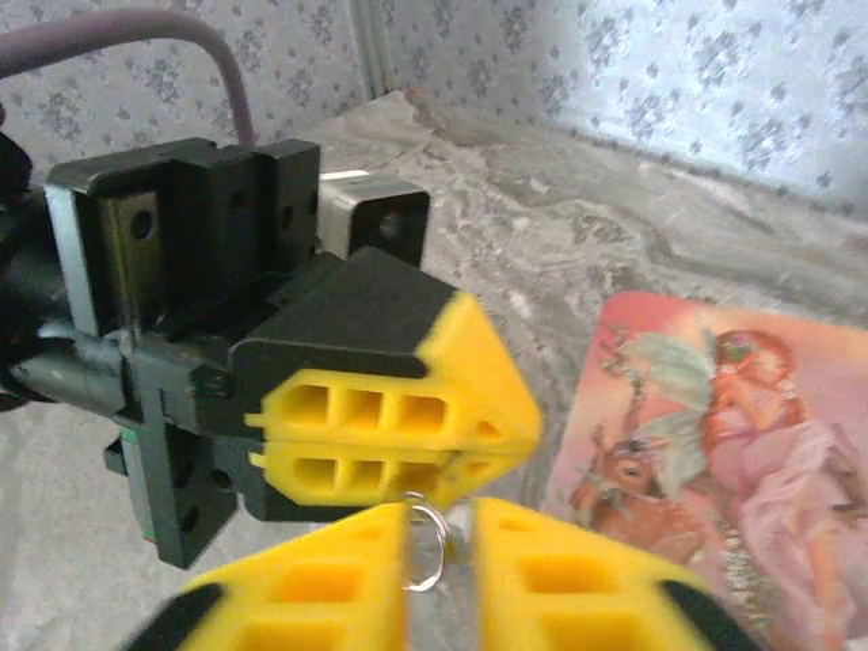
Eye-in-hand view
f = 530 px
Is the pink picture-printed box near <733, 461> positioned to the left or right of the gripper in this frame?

right

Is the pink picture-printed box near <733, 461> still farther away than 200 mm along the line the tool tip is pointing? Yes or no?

no

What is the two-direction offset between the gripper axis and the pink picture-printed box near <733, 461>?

116 mm right / 64 mm down

